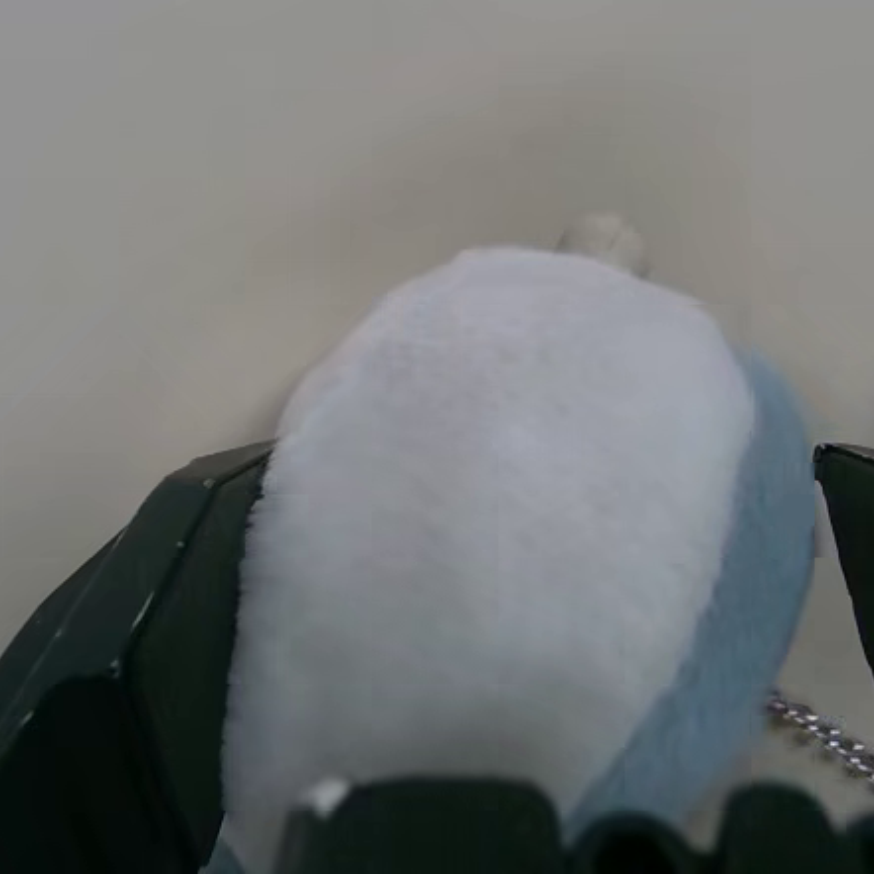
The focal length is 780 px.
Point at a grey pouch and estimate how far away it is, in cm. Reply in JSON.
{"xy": [499, 519], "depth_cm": 7.9}
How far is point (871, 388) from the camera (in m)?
0.13
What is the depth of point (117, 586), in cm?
6.6
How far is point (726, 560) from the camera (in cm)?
8.8
